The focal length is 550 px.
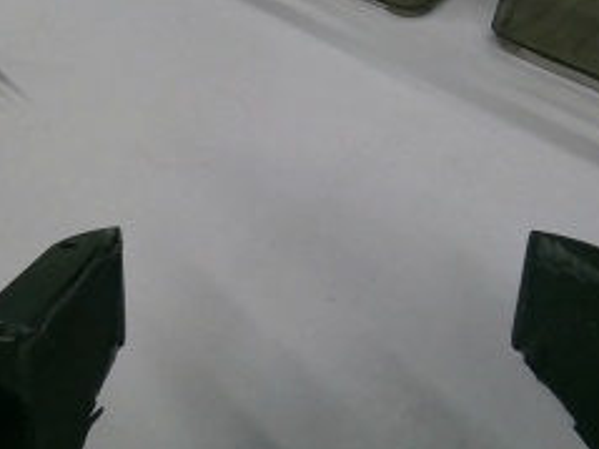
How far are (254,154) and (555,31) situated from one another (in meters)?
0.10

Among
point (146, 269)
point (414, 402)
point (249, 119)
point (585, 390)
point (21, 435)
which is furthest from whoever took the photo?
point (249, 119)

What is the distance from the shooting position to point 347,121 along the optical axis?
17.6cm

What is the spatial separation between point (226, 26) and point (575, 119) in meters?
0.13

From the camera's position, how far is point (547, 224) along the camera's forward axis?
0.15 m

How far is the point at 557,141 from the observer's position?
0.543ft

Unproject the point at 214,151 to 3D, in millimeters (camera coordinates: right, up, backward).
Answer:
(-27, 23, -172)

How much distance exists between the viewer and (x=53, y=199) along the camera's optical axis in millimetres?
164

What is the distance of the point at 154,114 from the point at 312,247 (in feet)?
0.26

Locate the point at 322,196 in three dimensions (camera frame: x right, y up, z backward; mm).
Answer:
(6, 8, -158)

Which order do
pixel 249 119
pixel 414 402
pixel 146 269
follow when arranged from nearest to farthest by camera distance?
pixel 414 402 < pixel 146 269 < pixel 249 119

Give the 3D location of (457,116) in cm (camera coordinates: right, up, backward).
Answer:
(4.9, 3.4, -17.4)

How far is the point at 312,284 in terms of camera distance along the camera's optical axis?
0.461 feet

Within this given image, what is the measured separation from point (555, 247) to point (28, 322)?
3.03 inches

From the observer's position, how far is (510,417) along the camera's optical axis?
11.8 centimetres

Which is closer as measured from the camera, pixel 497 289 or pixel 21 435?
pixel 21 435

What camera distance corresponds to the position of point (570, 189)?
15.4 centimetres

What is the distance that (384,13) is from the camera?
0.21 meters

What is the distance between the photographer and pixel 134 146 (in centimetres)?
17.6

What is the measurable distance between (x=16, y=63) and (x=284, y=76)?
0.362 feet

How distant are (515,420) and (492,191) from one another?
0.207 ft

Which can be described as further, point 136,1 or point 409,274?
point 136,1

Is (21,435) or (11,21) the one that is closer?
(21,435)
